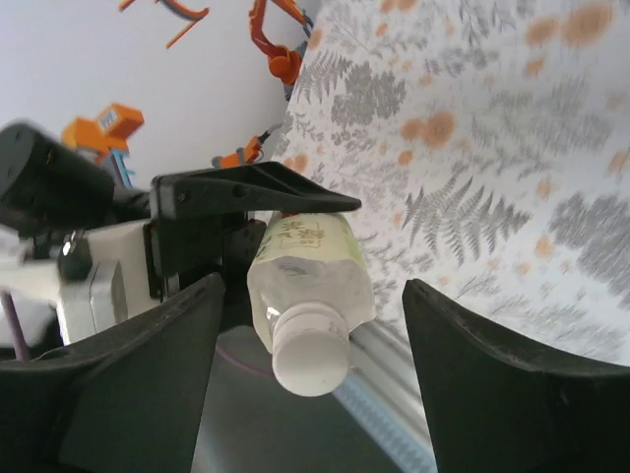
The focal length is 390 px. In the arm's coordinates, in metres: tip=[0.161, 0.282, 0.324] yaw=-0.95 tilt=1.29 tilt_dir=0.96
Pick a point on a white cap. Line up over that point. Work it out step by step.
White cap: at (311, 360)
Spot straight below the gripper: (577, 316)
Gap right in the picture ~ -0.002 m
Gap up in the picture ~ -0.028 m
Picture right, in the arm's axes = (cos(yaw), sin(yaw)) = (cos(-0.95), sin(-0.95)) = (0.582, -0.813)
Picture up, in the arm's axes = (-sin(yaw), cos(yaw)) = (0.813, 0.582)
Move = gap right * picture right + gap up * picture up = -0.002 * (0.582, -0.813) + (-0.028) * (0.813, 0.582) = (-0.024, -0.015) m
Target = tip + move = (0.161, 0.282) + (-0.024, -0.015) = (0.137, 0.267) m
Length of the move = sqrt((-0.024)**2 + (-0.015)**2) = 0.028 m
Lined up before the move (within 0.02 m)? 0.028 >= 0.02, so no
